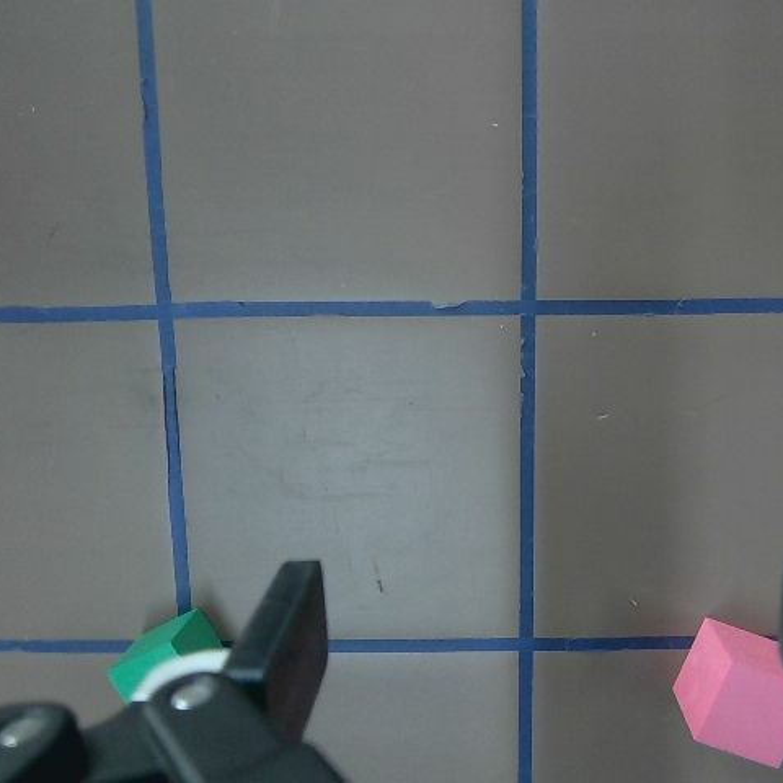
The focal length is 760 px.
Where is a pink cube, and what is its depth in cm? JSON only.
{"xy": [743, 708], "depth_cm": 47.4}
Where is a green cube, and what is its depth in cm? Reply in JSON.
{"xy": [185, 635], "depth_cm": 50.1}
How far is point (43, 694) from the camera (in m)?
0.540
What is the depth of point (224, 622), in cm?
53.3
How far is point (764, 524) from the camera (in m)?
0.523
